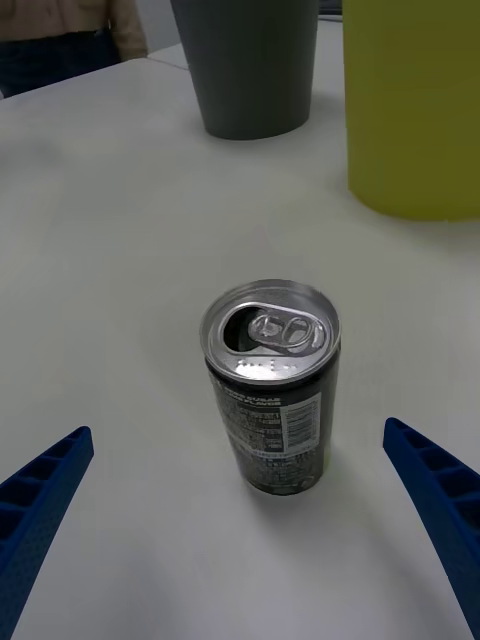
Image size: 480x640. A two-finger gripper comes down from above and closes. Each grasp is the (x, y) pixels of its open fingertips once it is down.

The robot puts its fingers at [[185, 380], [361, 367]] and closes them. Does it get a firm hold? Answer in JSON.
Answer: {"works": true}

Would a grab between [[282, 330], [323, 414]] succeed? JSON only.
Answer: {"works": false, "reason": "finger_hits_object"}

